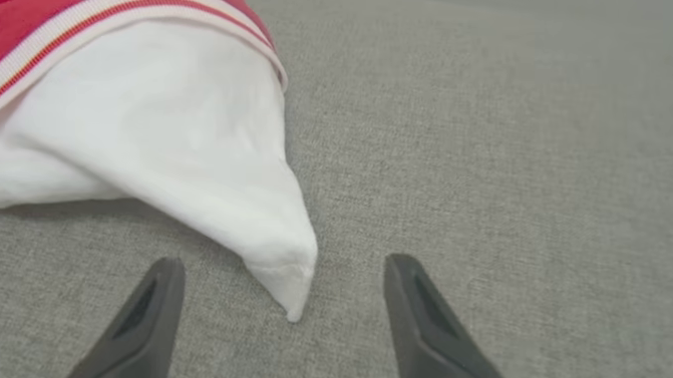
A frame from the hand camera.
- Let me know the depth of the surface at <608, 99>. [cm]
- 22.0 centimetres.
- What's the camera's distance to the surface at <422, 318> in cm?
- 8.6 centimetres.
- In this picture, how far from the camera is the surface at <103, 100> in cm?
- 13.2 centimetres.
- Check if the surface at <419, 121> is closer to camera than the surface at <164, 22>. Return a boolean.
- False
